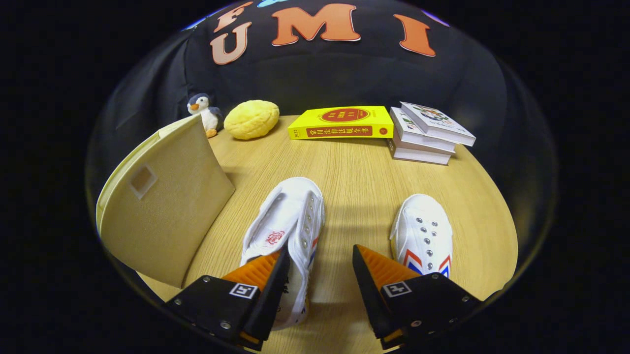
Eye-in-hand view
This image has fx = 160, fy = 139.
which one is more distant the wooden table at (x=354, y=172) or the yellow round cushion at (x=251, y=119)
That would be the yellow round cushion.

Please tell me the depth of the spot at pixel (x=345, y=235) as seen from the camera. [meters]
I'd estimate 0.204 meters.

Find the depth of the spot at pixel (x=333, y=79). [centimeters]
51.3 centimeters from the camera.

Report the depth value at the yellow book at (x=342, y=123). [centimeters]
It's roughly 35.7 centimeters from the lens.

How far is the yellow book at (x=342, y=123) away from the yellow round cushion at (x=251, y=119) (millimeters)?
About 237 millimeters.

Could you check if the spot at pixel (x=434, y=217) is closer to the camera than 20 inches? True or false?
true

